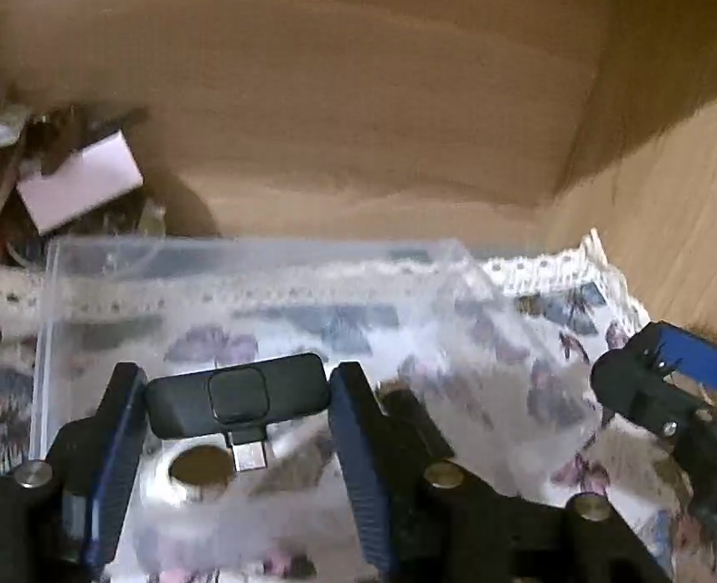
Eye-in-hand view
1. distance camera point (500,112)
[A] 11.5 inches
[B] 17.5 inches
[B] 17.5 inches
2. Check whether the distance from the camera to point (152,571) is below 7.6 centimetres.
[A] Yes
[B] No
[B] No
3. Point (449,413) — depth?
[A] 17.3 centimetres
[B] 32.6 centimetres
[B] 32.6 centimetres
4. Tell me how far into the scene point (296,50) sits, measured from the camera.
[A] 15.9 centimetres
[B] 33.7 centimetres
[B] 33.7 centimetres
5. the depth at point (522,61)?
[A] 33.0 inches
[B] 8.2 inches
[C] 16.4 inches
[C] 16.4 inches
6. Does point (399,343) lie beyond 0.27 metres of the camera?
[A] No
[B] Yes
[B] Yes
